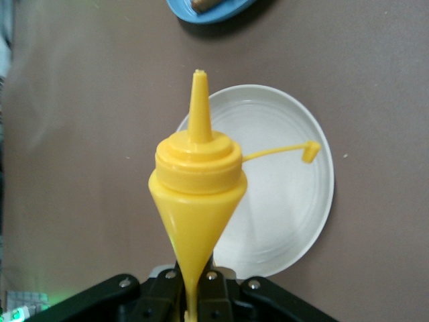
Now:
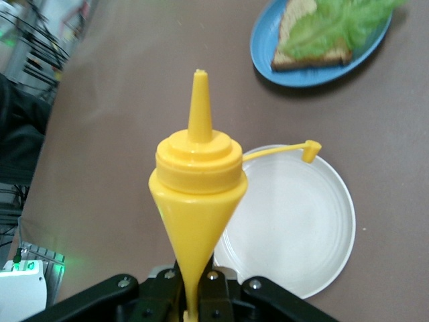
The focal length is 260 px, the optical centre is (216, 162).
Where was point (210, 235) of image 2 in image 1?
moved
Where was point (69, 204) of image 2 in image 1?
[40, 236]
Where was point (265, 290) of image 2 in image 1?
on the gripper
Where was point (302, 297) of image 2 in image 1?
[293, 263]
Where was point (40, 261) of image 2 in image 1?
[25, 308]
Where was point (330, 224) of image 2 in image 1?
[303, 162]
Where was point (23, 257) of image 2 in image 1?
[10, 308]
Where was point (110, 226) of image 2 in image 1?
[81, 247]
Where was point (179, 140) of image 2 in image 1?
moved
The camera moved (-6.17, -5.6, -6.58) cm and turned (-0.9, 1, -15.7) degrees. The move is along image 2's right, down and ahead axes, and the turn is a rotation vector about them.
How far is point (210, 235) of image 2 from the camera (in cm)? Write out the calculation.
In image 1: it moved, so can't triangulate
Depth by eye ≈ 10.6 cm
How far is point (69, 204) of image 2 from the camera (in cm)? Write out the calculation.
In image 1: (40, 236)
Lens distortion: small
Without the rotation = (40, 236) rotated by (0.9, -1, 15.7) degrees = (21, 181)
Disparity in x = 21 - 69 = -48 px
Pixels from centre = 21 - 216 = -195 px
Depth = (focal length · move right - pixels from centre · move ahead) / disparity = (260 · (-6.17) - (-195) · (-6.58)) / (-48) = (-1604.2 - 1283.1) / (-48) = -2887.3 / (-48) = 60.2 cm
